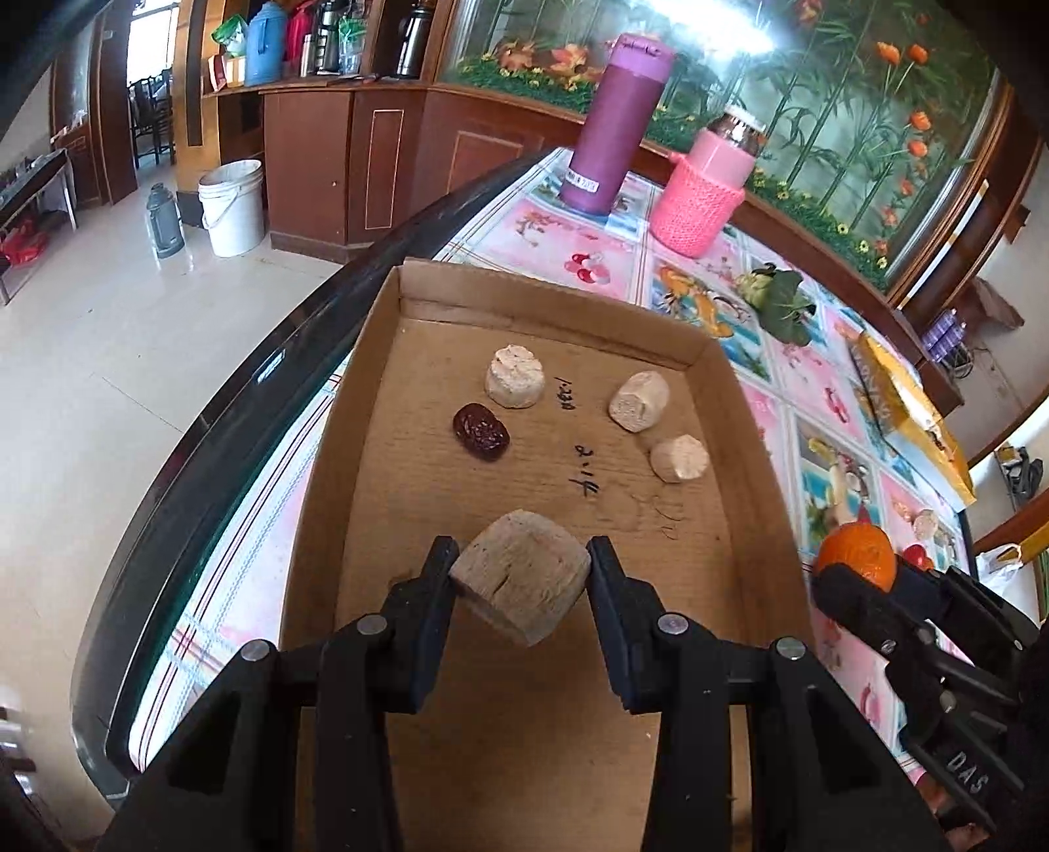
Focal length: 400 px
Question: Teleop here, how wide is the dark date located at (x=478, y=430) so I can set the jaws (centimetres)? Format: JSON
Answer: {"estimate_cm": 1.9}

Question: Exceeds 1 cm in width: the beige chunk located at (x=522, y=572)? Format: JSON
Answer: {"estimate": true}

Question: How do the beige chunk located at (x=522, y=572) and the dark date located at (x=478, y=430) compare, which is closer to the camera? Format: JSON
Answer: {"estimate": "beige chunk"}

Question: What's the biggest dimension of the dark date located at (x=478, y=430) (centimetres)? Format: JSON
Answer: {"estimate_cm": 2.8}

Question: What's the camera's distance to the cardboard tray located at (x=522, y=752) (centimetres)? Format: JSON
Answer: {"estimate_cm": 11.9}

